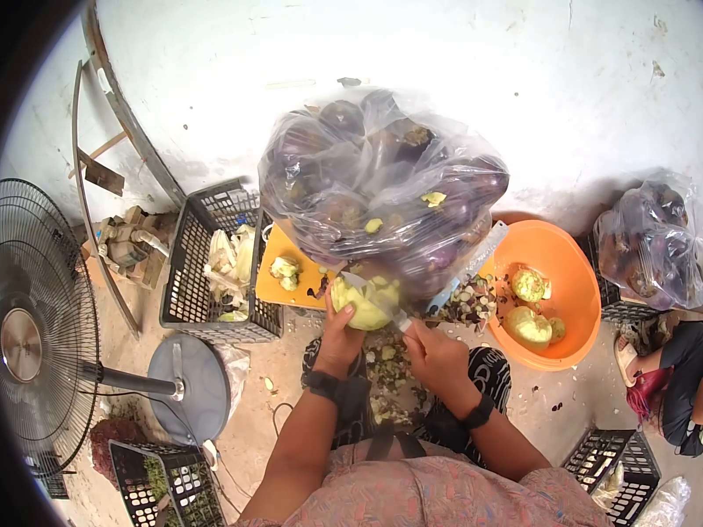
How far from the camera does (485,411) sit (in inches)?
11.53

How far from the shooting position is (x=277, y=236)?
693 millimetres

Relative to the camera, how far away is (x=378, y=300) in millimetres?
374

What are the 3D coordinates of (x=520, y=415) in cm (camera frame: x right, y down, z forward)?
(54.5, 51.1, 66.6)

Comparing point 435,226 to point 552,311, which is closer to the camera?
point 435,226

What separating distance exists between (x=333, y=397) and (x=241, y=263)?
68.4 cm

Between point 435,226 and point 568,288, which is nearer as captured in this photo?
point 435,226

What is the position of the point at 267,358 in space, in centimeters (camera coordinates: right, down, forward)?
(-29.2, 31.1, 83.7)

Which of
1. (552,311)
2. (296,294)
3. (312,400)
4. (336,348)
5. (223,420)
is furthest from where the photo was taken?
(552,311)

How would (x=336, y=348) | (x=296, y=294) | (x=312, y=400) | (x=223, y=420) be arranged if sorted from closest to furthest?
(x=312, y=400) < (x=336, y=348) < (x=296, y=294) < (x=223, y=420)

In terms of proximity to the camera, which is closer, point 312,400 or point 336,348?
point 312,400

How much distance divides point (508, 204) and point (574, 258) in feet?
1.07

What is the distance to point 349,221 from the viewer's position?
42.3 centimetres

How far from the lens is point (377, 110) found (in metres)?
0.49

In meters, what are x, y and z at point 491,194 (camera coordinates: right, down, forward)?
(0.236, -0.122, 0.409)

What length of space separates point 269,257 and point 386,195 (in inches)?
14.54

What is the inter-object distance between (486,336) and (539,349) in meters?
0.20

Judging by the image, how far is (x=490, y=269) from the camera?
611mm

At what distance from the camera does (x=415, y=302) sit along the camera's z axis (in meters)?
0.60

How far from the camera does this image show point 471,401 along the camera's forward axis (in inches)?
11.67

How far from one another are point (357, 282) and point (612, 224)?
0.81 meters

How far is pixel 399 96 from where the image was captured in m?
0.41

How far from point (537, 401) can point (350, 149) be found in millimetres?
964
